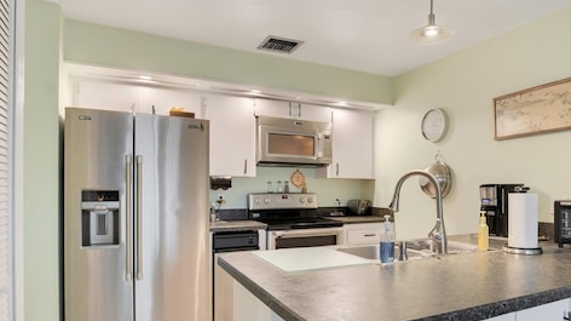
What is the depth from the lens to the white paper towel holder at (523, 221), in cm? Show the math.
Opposite edges: (525, 187), (524, 255)
Actual size across the line of sight ≈ 34.4 cm
Size in the image = √((525 − 524)² + (255 − 187)²) = 68 px
Focal length ≈ 380 px
Depth = focal length × actual size ÷ size in the image = 380 × 34.4 ÷ 68 = 192.2 cm
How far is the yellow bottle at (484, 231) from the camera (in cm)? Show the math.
Opposite edges: (483, 211), (483, 250)
Actual size across the line of sight ≈ 21.7 cm
Size in the image = 250 − 211 = 39 px
Depth = focal length × actual size ÷ size in the image = 380 × 21.7 ÷ 39 = 211.4 cm
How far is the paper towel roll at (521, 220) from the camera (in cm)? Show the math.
Opposite edges: (523, 192), (523, 249)
Actual size across the line of sight ≈ 28.8 cm
Size in the image = 249 − 192 = 57 px
Depth = focal length × actual size ÷ size in the image = 380 × 28.8 ÷ 57 = 192.0 cm
